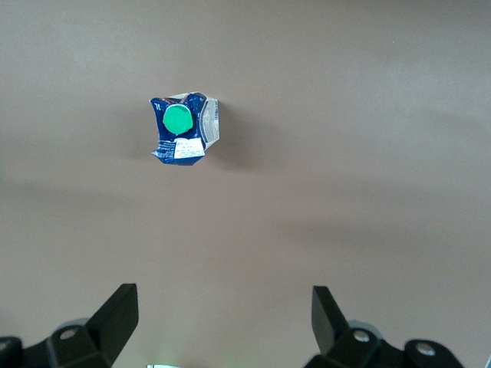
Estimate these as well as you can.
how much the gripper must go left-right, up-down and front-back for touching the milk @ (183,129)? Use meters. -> 0.060 to the left / 0.103 up / 0.189 forward
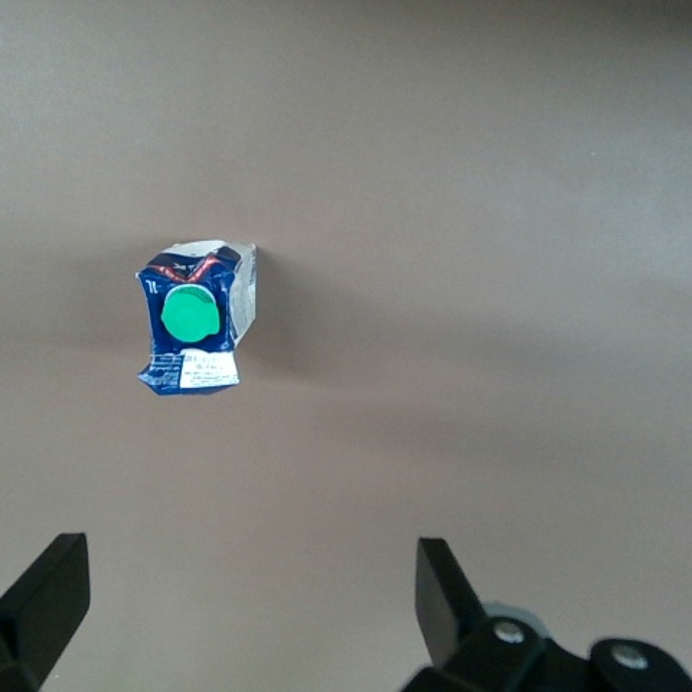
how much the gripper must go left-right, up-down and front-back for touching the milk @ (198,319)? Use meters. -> 0.044 to the left / 0.057 up / 0.173 forward
